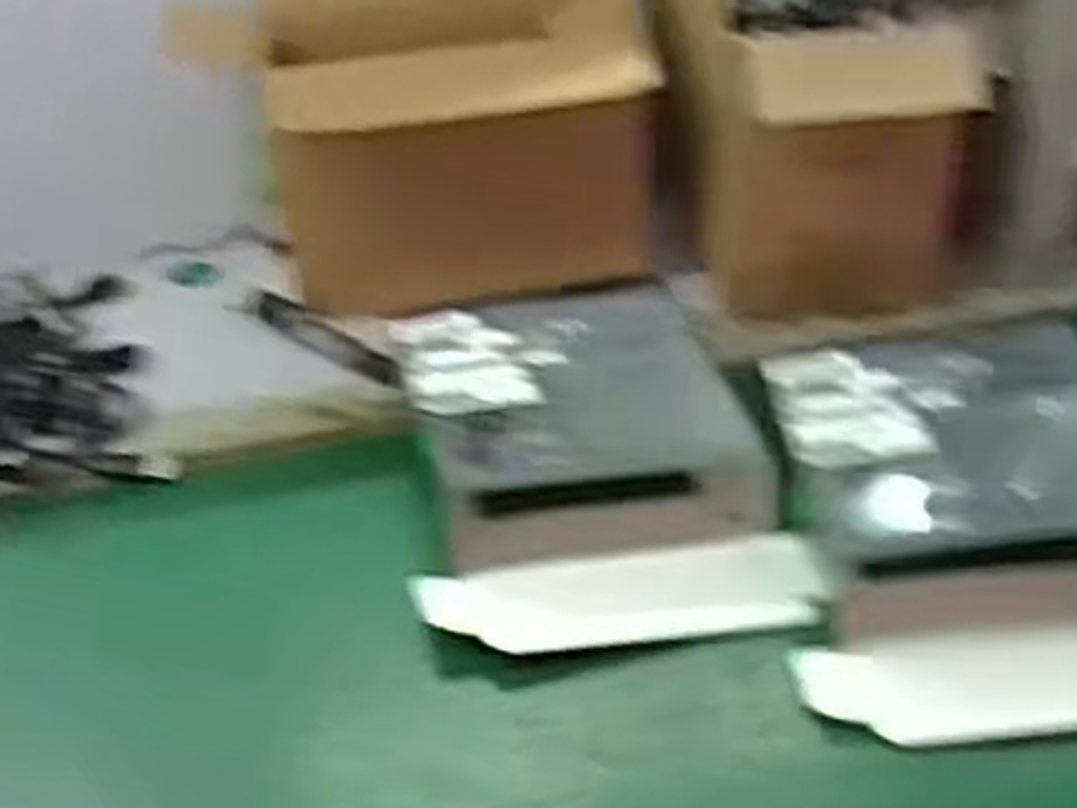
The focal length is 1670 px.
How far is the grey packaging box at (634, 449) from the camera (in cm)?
85.8
